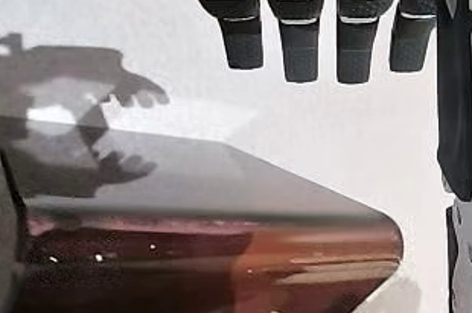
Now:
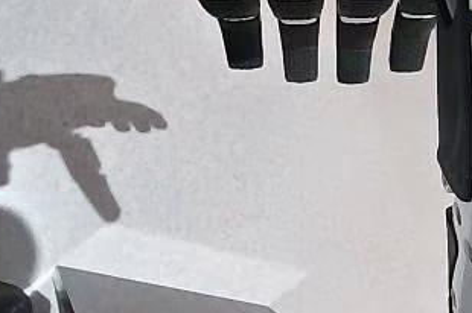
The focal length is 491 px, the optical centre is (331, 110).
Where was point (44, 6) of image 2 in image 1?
out of view
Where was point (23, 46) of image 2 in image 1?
out of view
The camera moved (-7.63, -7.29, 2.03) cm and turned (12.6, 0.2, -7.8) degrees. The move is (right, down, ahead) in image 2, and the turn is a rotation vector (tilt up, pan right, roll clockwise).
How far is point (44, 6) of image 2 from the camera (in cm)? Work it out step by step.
In image 1: out of view, so can't triangulate
Depth by eye ≈ 43.9 cm
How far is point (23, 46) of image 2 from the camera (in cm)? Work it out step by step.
In image 1: out of view, so can't triangulate
Depth by eye ≈ 42.6 cm
